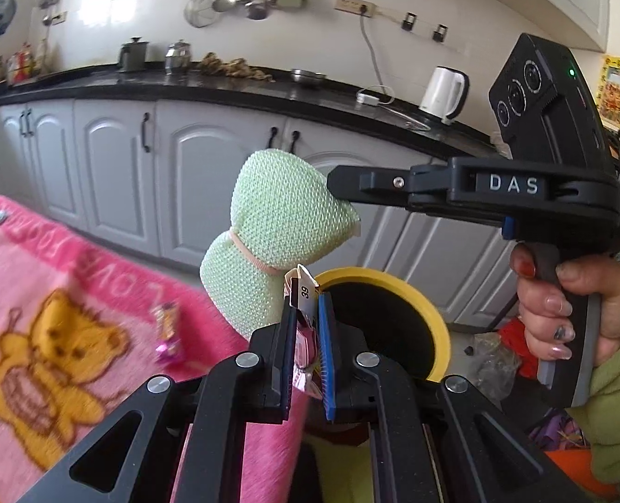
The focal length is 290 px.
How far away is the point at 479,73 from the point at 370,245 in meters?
0.975

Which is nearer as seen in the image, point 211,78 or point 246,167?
point 246,167

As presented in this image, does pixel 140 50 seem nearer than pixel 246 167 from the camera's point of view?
No

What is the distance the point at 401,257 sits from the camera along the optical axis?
2.912 ft

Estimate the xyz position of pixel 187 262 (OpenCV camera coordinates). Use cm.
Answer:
(-46.1, 4.4, 100.4)

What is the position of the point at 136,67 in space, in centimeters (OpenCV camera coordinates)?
(-81.5, -85.7, 94.2)

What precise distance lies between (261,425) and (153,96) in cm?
82.4

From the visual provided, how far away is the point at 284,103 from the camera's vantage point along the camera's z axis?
62.8cm

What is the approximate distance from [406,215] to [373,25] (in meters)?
0.845

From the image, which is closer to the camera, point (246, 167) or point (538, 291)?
point (538, 291)

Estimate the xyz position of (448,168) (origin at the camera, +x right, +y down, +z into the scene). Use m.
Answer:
(0.055, -0.032, 0.100)

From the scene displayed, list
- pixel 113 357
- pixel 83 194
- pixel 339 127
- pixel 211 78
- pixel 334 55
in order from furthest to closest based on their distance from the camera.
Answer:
1. pixel 334 55
2. pixel 83 194
3. pixel 211 78
4. pixel 339 127
5. pixel 113 357

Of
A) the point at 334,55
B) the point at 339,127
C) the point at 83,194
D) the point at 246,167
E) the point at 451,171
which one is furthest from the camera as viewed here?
the point at 334,55

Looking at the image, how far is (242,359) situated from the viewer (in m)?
0.079

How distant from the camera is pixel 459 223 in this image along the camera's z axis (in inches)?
30.94

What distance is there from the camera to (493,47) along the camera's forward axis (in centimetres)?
83.8

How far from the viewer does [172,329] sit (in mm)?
273

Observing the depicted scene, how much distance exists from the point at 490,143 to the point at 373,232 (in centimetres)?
79.4

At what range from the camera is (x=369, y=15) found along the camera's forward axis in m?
0.865

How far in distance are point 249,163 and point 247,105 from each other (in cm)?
57.6

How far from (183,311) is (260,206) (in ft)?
0.723

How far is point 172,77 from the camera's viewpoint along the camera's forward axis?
2.437ft

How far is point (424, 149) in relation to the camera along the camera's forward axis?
0.655 metres
